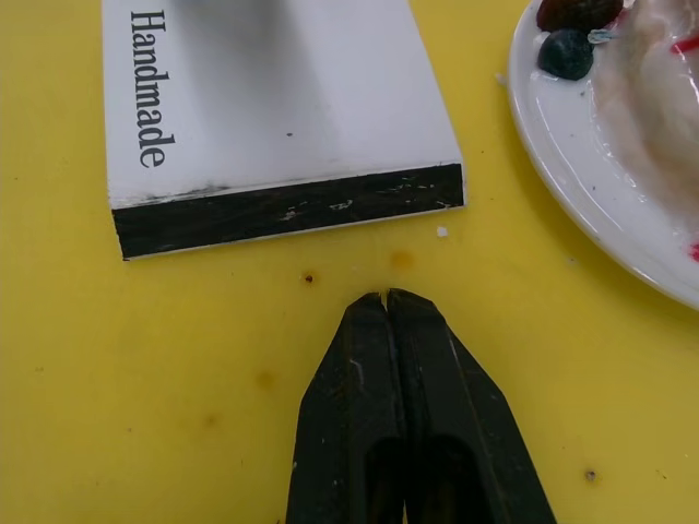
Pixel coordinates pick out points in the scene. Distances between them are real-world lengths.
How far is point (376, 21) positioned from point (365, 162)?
5.0 cm

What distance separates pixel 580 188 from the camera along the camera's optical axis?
0.10 meters

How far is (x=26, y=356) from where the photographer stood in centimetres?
9.2

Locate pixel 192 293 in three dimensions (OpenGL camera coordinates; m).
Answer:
(-0.036, -0.007, -0.100)

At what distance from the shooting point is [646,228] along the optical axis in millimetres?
100

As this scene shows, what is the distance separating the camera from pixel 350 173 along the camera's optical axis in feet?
0.34

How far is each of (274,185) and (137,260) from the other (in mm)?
37

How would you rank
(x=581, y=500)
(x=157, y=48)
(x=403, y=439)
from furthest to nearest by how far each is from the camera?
(x=157, y=48) → (x=581, y=500) → (x=403, y=439)

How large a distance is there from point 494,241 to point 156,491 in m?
0.10

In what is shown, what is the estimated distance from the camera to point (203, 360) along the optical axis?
0.10 meters

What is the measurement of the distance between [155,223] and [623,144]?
0.11 metres

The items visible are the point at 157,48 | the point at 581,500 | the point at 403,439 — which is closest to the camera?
the point at 403,439

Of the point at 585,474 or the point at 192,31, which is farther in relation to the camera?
the point at 192,31

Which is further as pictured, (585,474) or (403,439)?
(585,474)

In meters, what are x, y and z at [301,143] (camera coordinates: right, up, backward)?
(-0.011, 0.030, -0.108)

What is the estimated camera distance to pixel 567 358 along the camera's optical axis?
10.3 cm

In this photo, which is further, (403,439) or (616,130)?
(616,130)

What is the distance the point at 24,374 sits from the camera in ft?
0.30

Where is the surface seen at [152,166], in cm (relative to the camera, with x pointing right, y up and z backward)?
(-4.6, 2.2, -10.1)

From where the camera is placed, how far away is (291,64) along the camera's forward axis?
116mm

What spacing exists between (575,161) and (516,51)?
0.119 feet

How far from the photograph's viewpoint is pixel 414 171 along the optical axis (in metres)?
0.11

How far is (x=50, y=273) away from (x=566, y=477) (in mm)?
125
